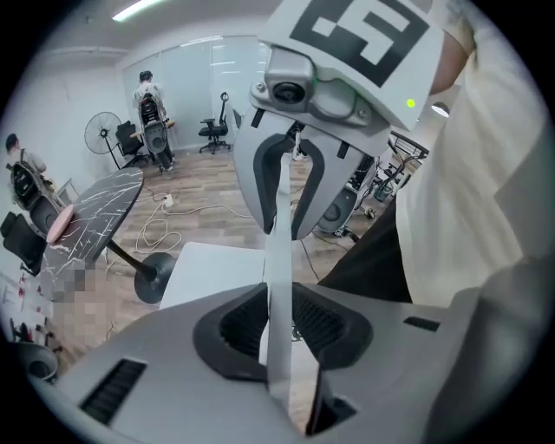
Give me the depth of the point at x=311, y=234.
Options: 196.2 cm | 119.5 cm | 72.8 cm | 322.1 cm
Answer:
119.5 cm
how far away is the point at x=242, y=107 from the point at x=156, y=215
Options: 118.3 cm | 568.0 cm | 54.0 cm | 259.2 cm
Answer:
259.2 cm
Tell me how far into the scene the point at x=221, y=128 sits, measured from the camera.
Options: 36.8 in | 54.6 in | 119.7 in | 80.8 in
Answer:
80.8 in
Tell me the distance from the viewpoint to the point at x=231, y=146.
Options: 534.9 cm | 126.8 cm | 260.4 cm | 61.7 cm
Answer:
260.4 cm
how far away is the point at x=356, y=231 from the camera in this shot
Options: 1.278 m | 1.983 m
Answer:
1.278 m
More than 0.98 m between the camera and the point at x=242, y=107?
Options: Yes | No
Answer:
Yes
